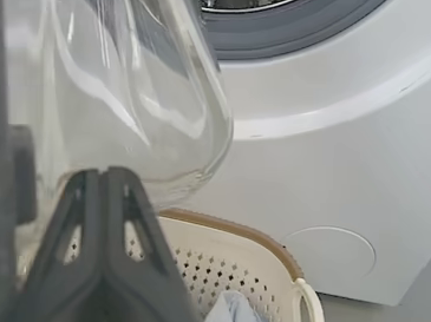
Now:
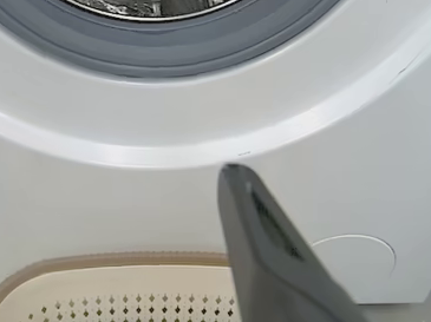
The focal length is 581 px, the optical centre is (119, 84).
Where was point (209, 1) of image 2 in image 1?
[257, 4]
